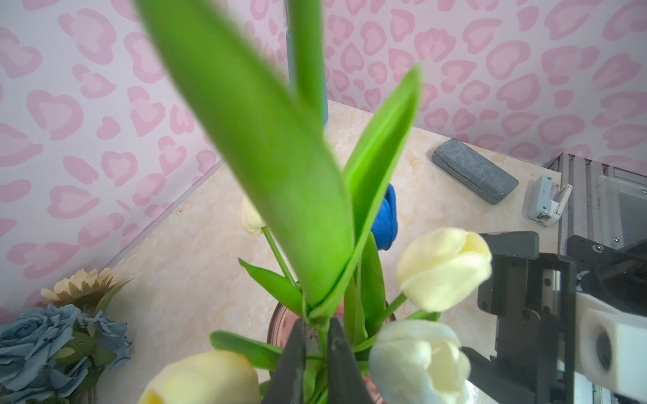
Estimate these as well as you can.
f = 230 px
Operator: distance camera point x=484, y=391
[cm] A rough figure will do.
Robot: Looks like 17 cm.
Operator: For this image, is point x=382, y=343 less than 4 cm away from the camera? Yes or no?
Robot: No
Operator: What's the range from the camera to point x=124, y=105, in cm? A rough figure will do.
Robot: Close to 40 cm.
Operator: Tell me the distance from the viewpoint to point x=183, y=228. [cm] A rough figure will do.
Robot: Somewhere near 49 cm.
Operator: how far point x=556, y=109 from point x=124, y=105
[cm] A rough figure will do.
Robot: Looks like 87 cm.
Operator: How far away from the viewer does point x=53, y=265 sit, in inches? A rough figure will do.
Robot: 16 in.
